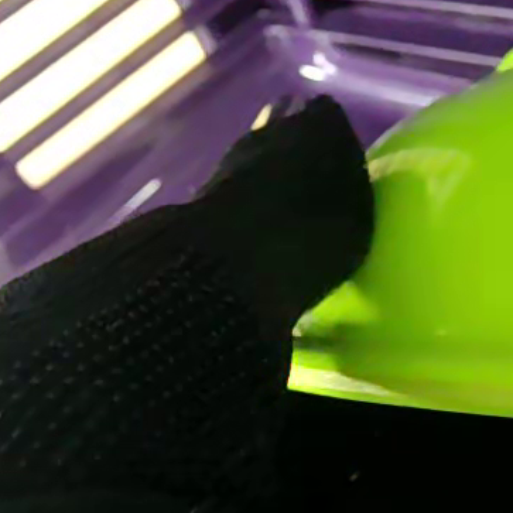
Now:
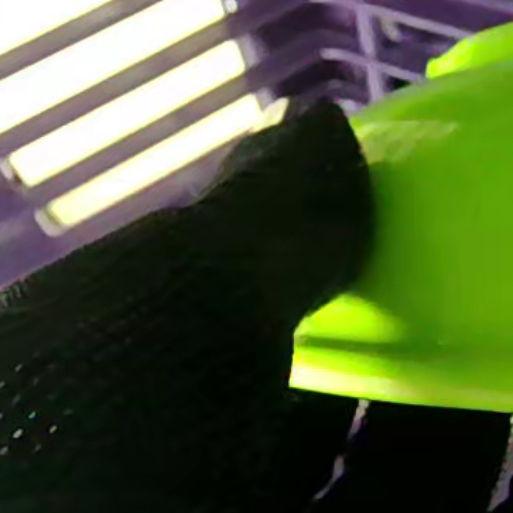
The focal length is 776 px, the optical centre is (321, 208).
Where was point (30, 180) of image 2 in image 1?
[5, 139]
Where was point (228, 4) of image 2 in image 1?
out of view
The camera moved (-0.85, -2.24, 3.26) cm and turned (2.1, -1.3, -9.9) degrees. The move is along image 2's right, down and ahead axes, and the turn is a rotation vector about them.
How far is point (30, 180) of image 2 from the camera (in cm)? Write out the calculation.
In image 1: (5, 139)
Lens distortion: small
Without the rotation = (5, 139) rotated by (-2.1, 1.3, 9.9) degrees = (40, 117)
Shift in y = 117 − 180 = -63 px
Pixels from centre = 117 − 208 = -91 px
Depth = (focal length × move down − pixels from centre × move ahead) / shift = (776 × (-2.24) − (-91) × 3.26) / (-63) = (-1738.24 − (-296.66)) / (-63) = -1441.58 / (-63) = 22.9 cm
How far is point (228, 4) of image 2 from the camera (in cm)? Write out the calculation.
In image 1: out of view, so can't triangulate
Depth ≈ 22.9 cm
